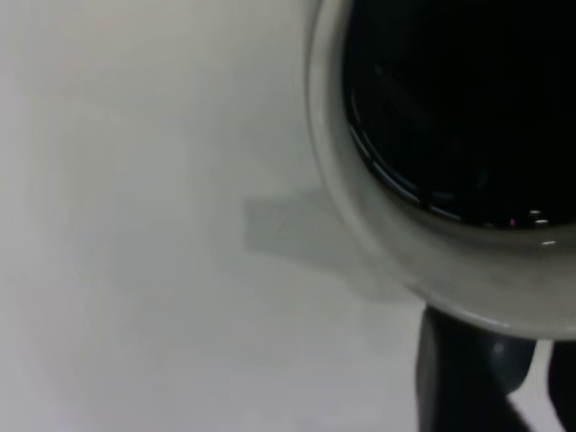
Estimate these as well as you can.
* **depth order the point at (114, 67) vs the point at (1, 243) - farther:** The point at (1, 243).
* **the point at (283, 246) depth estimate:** 21.4 cm.
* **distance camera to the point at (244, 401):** 25.1 cm.
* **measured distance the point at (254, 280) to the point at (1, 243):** 10.9 cm.
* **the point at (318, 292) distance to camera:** 22.0 cm.
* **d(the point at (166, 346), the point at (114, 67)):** 12.0 cm.
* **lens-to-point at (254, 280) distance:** 22.3 cm.
